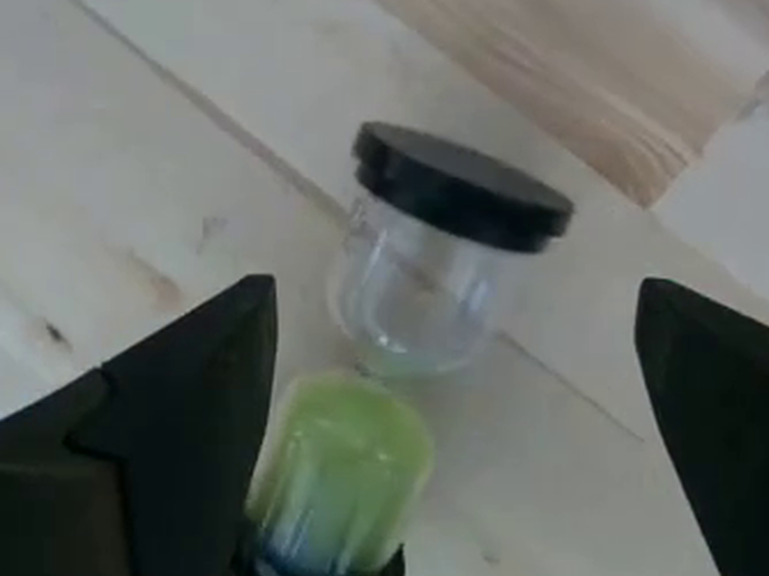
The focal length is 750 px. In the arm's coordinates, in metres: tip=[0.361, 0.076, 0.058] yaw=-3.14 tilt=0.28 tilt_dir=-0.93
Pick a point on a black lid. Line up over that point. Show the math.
Black lid: at (466, 192)
Spot straight below the gripper: (474, 249)
Error right in the picture ≈ -0.001 m
Error up in the picture ≈ 0.013 m
Picture right, in the arm's axes = (cos(yaw), sin(yaw)) = (cos(-3.14), sin(-3.14)) = (-1.000, -0.002)
Picture up, in the arm's axes = (-sin(yaw), cos(yaw)) = (0.002, -1.000)
Move = error right · picture right + error up · picture up = -0.001 · (-1.000, -0.002) + 0.013 · (0.002, -1.000) = (0.001, -0.013) m
Target = tip + move = (0.361, 0.076) + (0.001, -0.013) = (0.362, 0.063) m
Distance to move = √(0.001² + (-0.013)²) = 0.013 m
Already lined up (within 0.02 m)? 0.013 < 0.02, so yes
